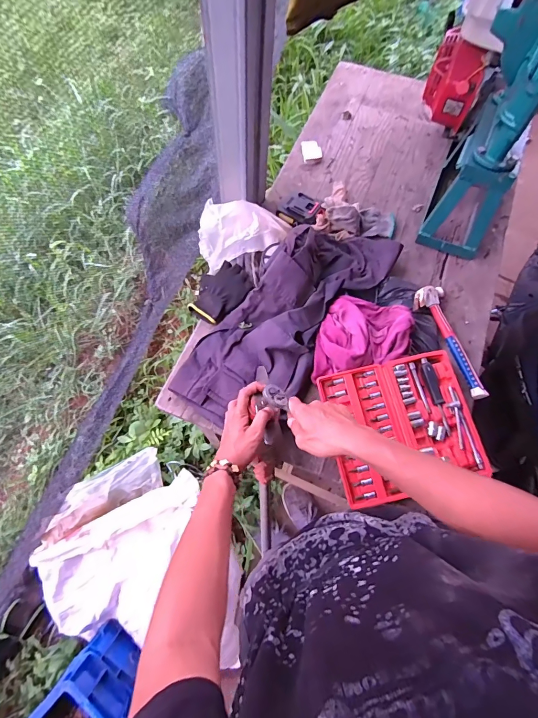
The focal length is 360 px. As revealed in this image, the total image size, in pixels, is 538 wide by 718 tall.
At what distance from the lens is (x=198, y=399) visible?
2.238 ft

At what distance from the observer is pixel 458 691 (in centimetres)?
19.6

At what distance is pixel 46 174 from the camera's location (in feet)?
4.730

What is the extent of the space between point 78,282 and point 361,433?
1.308 m

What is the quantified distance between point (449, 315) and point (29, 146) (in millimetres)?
1699

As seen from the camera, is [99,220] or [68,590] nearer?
[68,590]

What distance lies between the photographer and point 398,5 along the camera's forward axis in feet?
6.191

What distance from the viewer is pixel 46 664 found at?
1.108 metres

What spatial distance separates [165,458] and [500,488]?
1.041 meters

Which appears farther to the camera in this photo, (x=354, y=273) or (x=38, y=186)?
(x=38, y=186)

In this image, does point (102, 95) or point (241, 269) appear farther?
point (102, 95)

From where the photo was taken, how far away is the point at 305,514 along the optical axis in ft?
4.145

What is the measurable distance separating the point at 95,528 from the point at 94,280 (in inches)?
36.05

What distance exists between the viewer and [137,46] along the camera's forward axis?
1.892 m

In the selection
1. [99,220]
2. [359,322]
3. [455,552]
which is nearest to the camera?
[455,552]

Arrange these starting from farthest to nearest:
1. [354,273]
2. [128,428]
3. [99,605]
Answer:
1. [128,428]
2. [99,605]
3. [354,273]

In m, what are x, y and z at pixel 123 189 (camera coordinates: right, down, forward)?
(-0.575, -0.671, 1.423)

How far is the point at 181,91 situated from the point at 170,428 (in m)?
1.360

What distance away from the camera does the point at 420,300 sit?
72.1cm

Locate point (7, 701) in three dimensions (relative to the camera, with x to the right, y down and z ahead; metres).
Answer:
(-0.793, 1.038, 1.089)

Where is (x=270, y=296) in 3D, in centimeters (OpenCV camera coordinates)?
(0.3, -12.5, 71.6)

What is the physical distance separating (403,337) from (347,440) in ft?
1.018

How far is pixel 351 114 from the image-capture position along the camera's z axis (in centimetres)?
103.3
